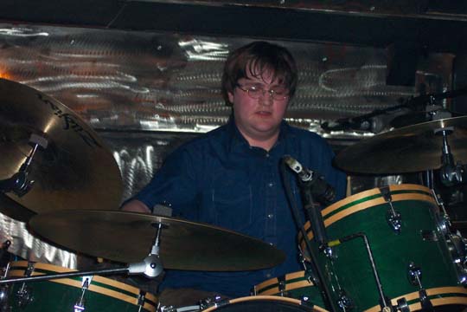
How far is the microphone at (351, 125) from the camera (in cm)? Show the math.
Edges: (319, 124), (384, 124)
Physical span parallel to the image plane ≈ 16.1 cm
Span in the image = 384 - 319 = 65 px
Focal length ≈ 1480 px
Distance = focal length * physical span / span in the image = 1480 * 16.1 / 65 = 366.6 cm
